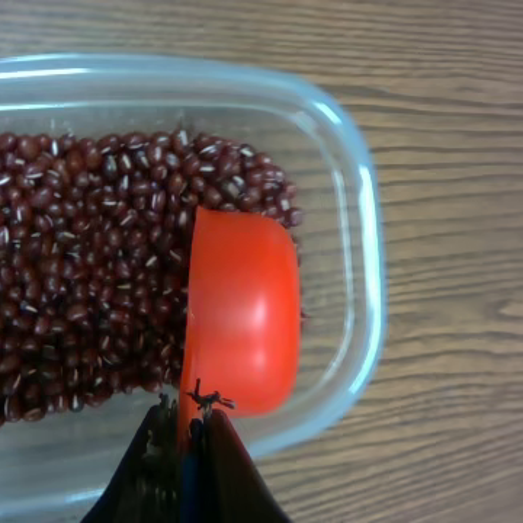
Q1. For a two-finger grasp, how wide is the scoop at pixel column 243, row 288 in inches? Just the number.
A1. 1.2

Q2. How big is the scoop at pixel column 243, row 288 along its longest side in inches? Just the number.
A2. 2.2

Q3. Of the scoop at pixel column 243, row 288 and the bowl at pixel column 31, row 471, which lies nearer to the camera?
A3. scoop

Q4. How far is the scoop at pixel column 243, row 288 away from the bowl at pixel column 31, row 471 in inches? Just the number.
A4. 5.1

